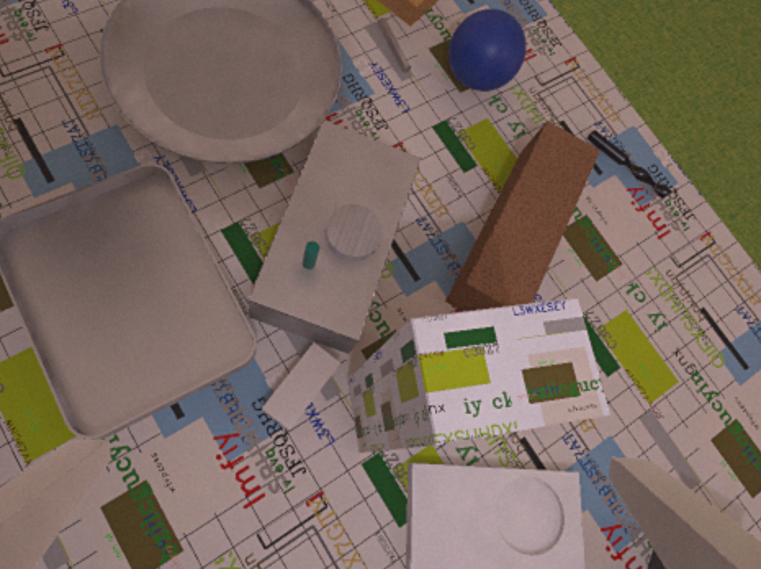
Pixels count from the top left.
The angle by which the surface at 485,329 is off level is 0°.
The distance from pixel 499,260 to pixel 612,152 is 8 inches.
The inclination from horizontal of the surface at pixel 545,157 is 0°.
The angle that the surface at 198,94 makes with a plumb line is 90°.
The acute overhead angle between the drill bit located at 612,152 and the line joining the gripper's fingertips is 38°.
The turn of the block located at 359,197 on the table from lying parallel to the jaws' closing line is 73°.
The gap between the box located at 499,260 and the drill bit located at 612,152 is 2 inches.
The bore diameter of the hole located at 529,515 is 2 inches.
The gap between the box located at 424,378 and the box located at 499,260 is 2 inches.
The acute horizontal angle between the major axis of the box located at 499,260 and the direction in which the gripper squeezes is 63°.
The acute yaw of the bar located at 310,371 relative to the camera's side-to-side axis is 54°.
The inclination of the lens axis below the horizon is 69°.
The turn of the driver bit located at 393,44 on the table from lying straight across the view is 65°.
